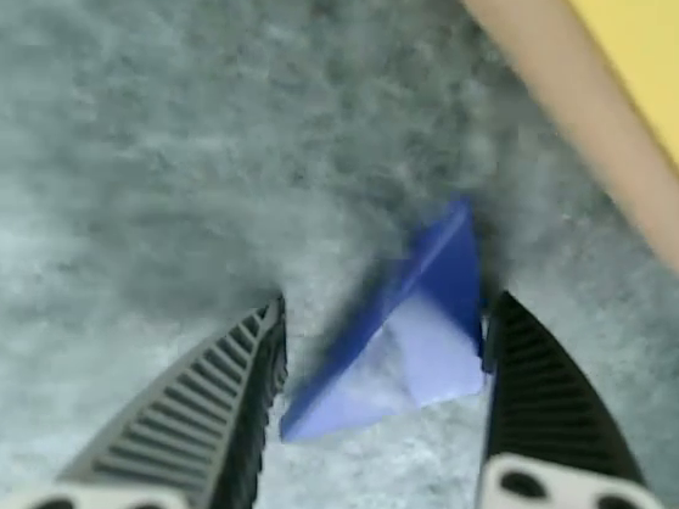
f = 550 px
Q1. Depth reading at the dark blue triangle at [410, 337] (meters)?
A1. 0.121 m

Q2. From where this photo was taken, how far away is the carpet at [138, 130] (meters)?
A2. 0.099 m

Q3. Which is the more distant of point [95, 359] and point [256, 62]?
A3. Point [95, 359]

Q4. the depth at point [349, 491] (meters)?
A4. 0.151 m

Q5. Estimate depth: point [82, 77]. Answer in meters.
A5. 0.094 m

